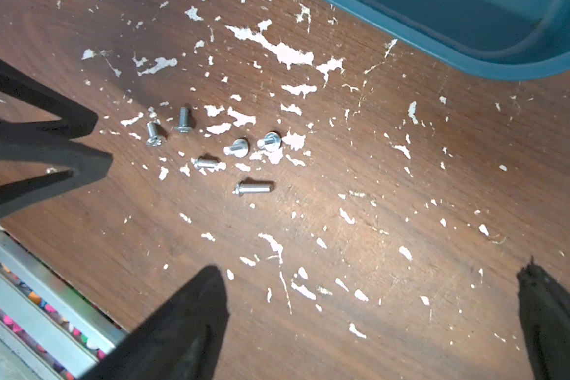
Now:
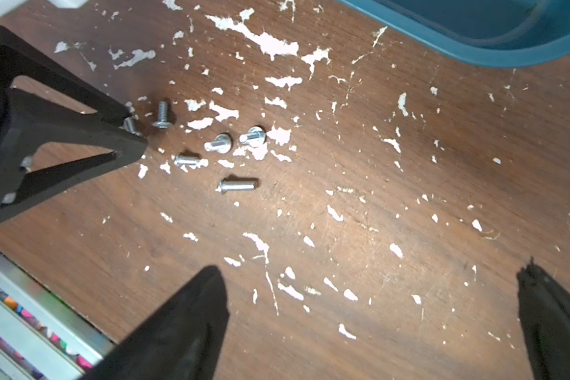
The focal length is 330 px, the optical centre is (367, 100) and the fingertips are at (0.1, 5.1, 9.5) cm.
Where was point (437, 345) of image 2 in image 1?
[445, 345]
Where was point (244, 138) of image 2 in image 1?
[261, 143]
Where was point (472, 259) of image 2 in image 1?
[478, 262]
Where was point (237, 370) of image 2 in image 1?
[251, 366]
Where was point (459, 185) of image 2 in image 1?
[466, 190]
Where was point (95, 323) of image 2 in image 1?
[115, 318]
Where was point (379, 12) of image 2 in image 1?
[389, 26]
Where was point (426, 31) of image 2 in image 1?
[434, 44]
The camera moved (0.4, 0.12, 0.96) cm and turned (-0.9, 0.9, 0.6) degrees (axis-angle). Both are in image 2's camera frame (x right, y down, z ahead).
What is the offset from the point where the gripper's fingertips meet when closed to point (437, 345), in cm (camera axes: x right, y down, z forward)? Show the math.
In image 1: (445, 345)
Lens distortion: small
Without the rotation = (445, 345) rotated by (0.9, -0.9, -0.6) degrees = (441, 335)
Shift in y = 335 - 345 = -10 px
Pixels from centre = 335 - 100 = 235 px
Depth = (focal length * move down - pixels from centre * move ahead) / shift = (330 * 0.12 - 235 * 0.96) / (-10) = (39.6 - 225.6) / (-10) = -186 / (-10) = 18.6 cm
Right of the camera ≈ 4.0 cm
Down from the camera ≈ 12.9 cm
From the fingertips = (right, down, depth) - fingertips = (4.0, 12.9, 18.6) - (0.1, 5.1, 9.5) = (3.9, 7.8, 9.1) cm
Would closing now pinch that exact spot? no
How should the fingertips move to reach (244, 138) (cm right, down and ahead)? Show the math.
In image 1: (261, 143)
Lens distortion: small
Without the rotation = (261, 143) rotated by (0.9, -0.9, -0.6) degrees = (256, 139)
Shift in x = 256 - 244 = 12 px
Pixels from centre = 256 - 367 = -111 px
Depth = (focal length * move right - pixels from centre * move ahead) / shift = (330 * 0.4 - (-111) * 0.96) / 12 = (132 - (-106.56)) / 12 = 238.56 / 12 = 19.9 cm
Right of the camera = (x - centre x) * depth / focal length = (244 - 367) * 19.9 / 330 = -7.4 cm
Down from the camera = (y - centre y) * depth / focal length = (138 - 100) * 19.9 / 330 = 2.3 cm
From the fingertips = (right, down, depth) - fingertips = (-7.4, 2.3, 19.9) - (0.1, 5.1, 9.5) = (-7.5, -2.8, 10.4) cm
Would closing now pinch that exact spot? no
